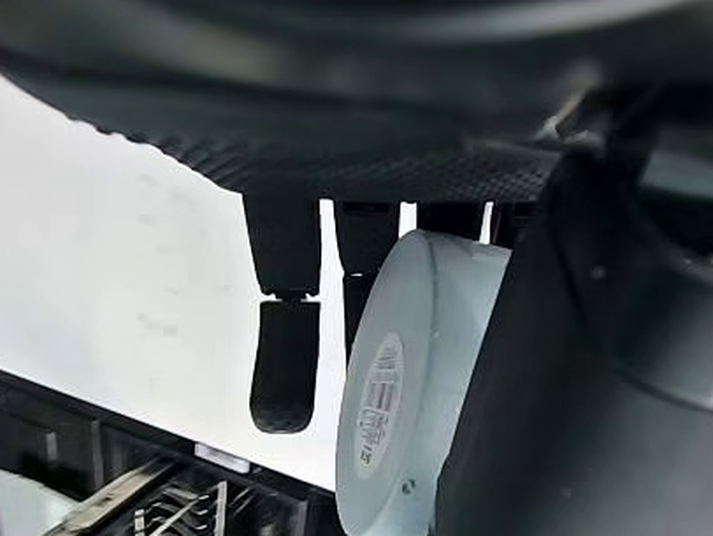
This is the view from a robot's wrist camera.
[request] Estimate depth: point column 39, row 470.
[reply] about 0.665 m
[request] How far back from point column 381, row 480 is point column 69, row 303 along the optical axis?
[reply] about 0.477 m
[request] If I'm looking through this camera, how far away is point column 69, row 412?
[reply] about 0.620 m
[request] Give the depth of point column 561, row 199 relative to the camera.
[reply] about 0.048 m
